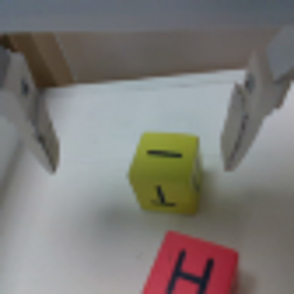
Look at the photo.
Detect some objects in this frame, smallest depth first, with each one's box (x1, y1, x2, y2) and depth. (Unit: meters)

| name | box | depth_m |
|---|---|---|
| red letter block | [144, 231, 238, 294] | 0.160 |
| yellow letter cube | [130, 133, 203, 214] | 0.191 |

